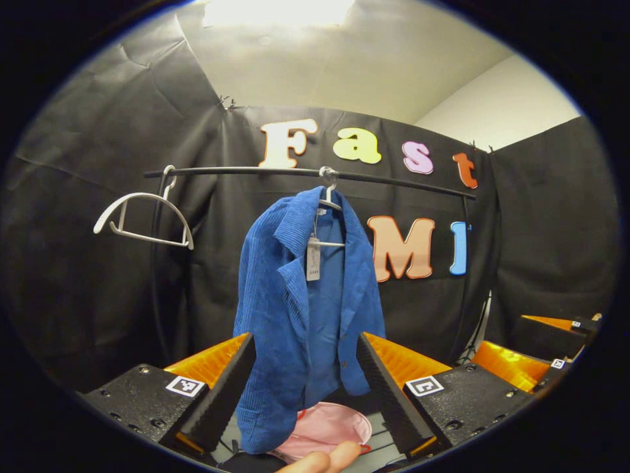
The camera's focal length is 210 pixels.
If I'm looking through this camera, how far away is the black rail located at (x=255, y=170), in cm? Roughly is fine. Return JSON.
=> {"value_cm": 39}
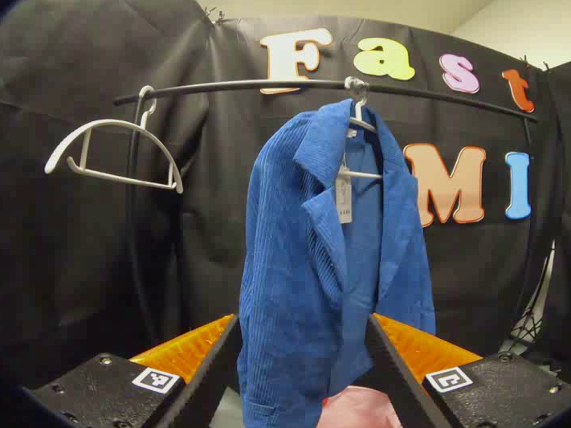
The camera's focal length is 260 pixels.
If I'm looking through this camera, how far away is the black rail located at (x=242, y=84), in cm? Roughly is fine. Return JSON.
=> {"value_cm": 35}
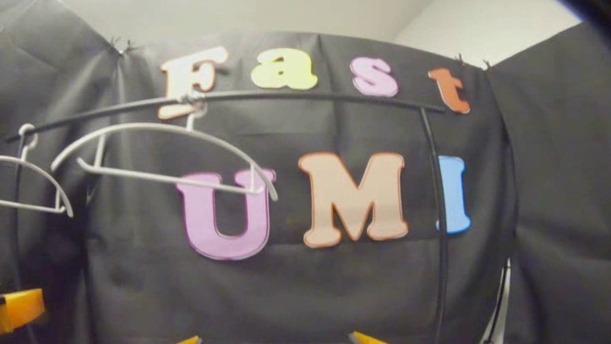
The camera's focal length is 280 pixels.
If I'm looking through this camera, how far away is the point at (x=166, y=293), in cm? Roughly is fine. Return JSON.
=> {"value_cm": 65}
